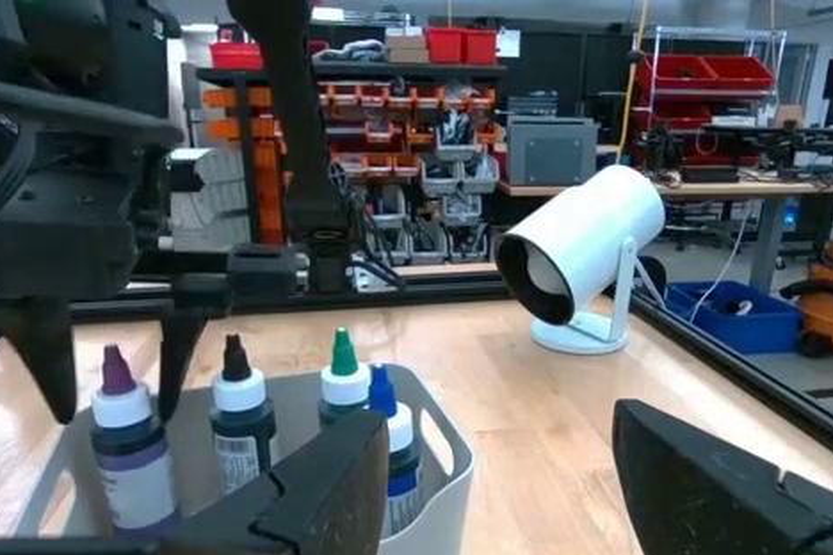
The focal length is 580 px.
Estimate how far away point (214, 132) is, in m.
2.450
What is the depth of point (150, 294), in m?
0.695
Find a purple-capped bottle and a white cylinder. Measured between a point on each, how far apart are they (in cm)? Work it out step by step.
Purple-capped bottle: pixel (130, 443), depth: about 29.5 cm
White cylinder: pixel (609, 210), depth: about 55.8 cm
Difference across the image: about 36.4 cm
Depth difference = 55.8 - 29.5 = 26.3 cm
Straight-line distance = sqrt(difference across the image^2 + depth difference^2) = sqrt(36.4^2 + 26.3^2) = 44.9 cm
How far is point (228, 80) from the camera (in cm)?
238.6
